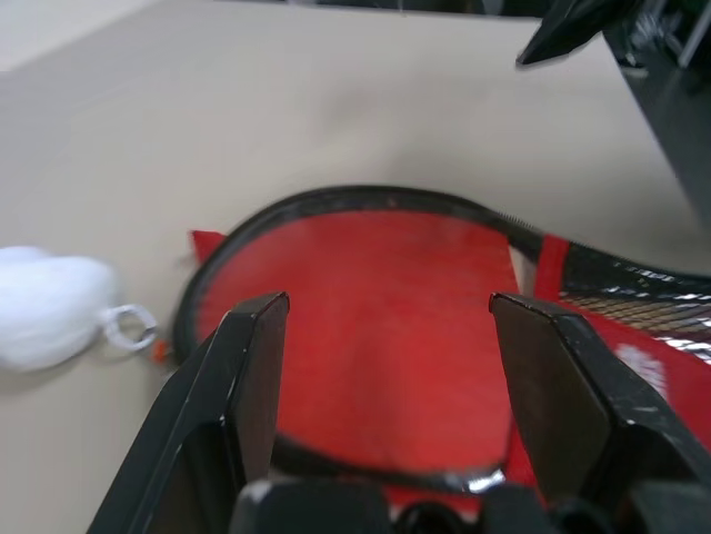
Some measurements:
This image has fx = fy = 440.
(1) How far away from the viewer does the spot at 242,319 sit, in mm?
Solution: 77 mm
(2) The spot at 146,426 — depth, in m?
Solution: 0.060 m
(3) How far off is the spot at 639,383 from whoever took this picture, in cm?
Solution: 6.5 cm
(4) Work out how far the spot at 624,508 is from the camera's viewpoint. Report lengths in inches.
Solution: 2.2 in
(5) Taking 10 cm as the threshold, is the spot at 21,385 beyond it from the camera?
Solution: Yes
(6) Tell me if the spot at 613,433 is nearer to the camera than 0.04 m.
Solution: No
